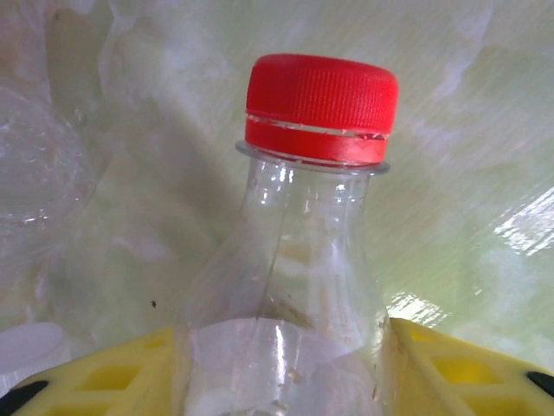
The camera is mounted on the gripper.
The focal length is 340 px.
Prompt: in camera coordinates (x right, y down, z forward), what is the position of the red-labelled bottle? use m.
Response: [0.001, 0.024, 0.065]

